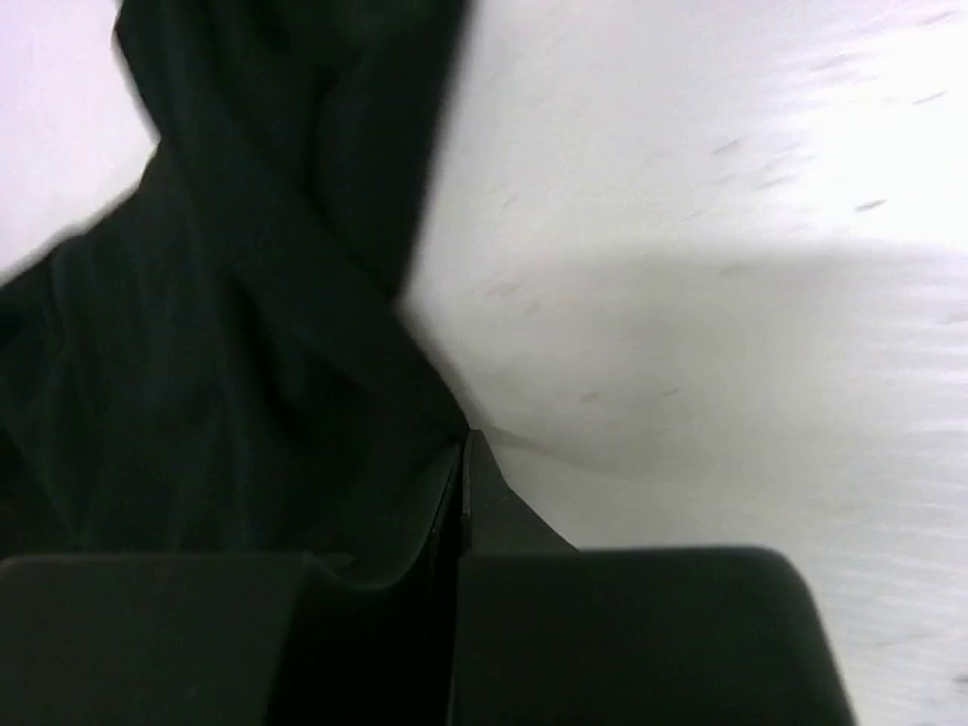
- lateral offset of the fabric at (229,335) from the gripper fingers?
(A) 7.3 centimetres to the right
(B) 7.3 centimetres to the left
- (B)
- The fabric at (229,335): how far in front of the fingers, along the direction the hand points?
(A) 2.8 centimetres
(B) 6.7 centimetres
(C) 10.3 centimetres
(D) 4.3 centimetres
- (D)
